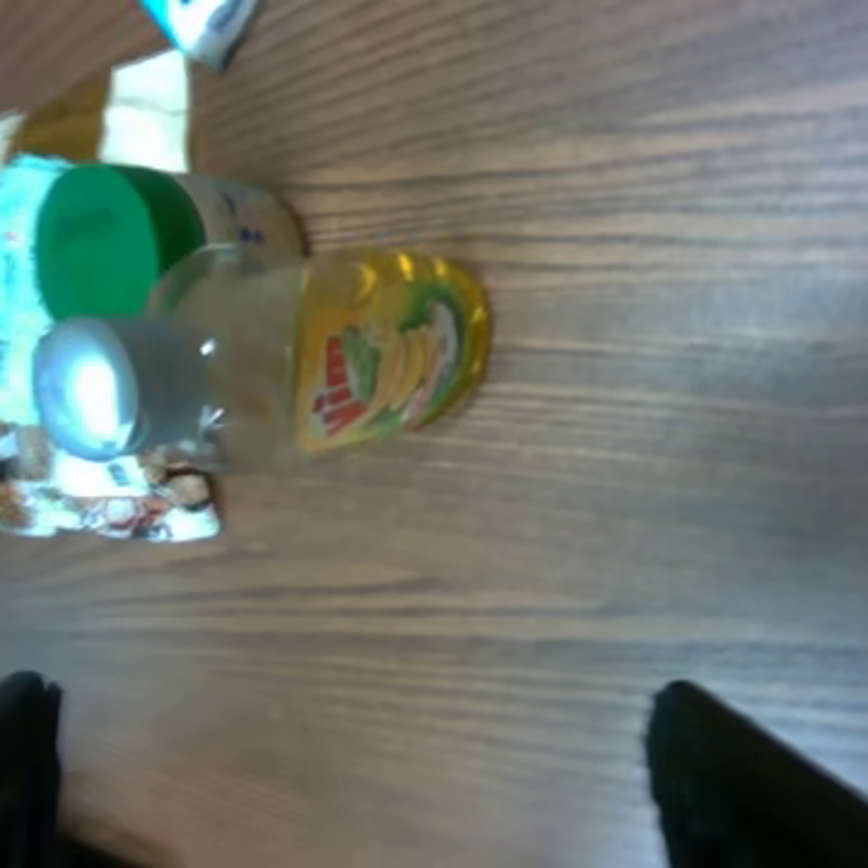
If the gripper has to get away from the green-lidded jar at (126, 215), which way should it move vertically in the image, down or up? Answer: down
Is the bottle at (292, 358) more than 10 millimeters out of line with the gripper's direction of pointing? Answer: Yes.
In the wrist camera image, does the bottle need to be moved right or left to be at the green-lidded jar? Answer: left
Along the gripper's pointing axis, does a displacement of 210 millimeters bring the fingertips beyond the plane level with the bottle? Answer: Yes.
